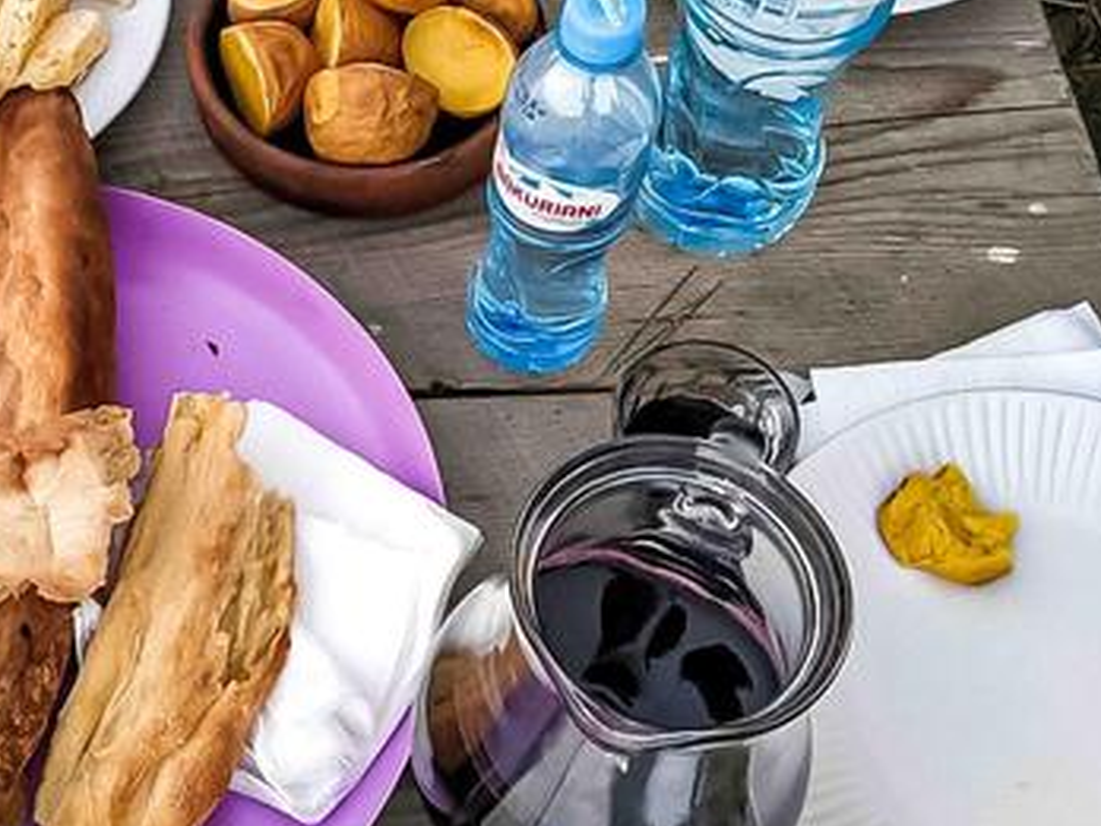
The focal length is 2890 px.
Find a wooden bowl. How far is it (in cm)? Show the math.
Location: (289, 147)
Opposite edges: (194, 14), (450, 197)
Span in the image = √((450 - 194)² + (197 - 14)²) = 315 px
Actual span ≈ 12.8 cm
Distance from the camera = focal length × actual span / span in the image = 2890 × 12.8 / 315 = 117.4 cm
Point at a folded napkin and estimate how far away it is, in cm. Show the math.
Location: (340, 615)
Opposite edges: (317, 821), (359, 457)
Span in the image = √((359 - 317)² + (821 - 457)²) = 366 px
Actual span ≈ 13.1 cm
Distance from the camera = focal length × actual span / span in the image = 2890 × 13.1 / 366 = 103.4 cm
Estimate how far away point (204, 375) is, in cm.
115.2
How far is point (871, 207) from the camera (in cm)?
119.5
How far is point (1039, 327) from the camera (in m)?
1.137
